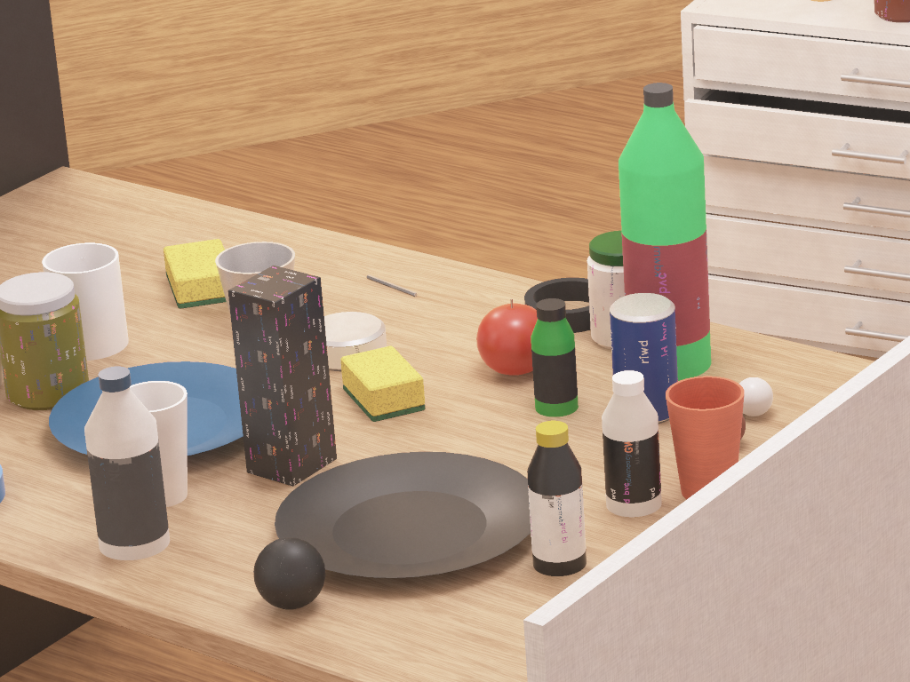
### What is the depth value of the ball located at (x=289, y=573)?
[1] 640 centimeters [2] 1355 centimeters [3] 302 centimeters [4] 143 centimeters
[3]

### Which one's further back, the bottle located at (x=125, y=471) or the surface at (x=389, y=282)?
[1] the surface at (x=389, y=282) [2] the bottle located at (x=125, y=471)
[1]

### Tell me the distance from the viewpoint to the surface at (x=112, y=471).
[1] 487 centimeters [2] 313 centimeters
[2]

